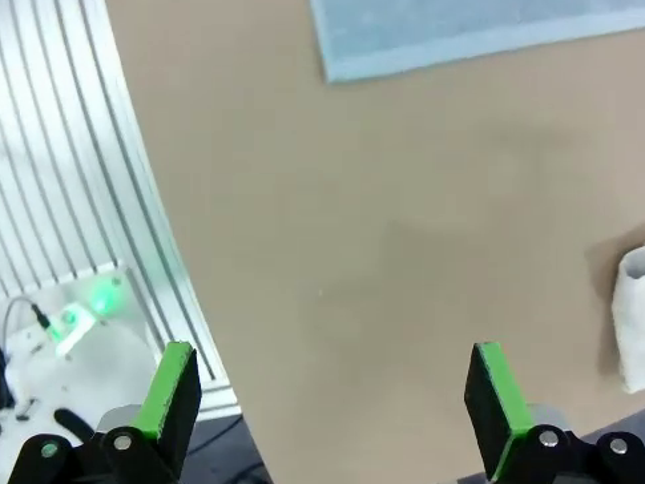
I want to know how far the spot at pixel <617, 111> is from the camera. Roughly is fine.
The camera sees the spot at pixel <617, 111> at a depth of 359 mm.
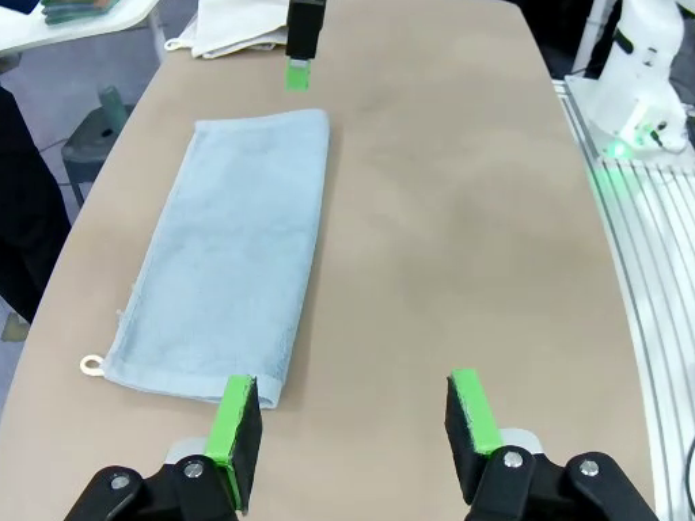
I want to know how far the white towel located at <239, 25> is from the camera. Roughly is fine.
The camera sees the white towel located at <239, 25> at a depth of 725 mm.
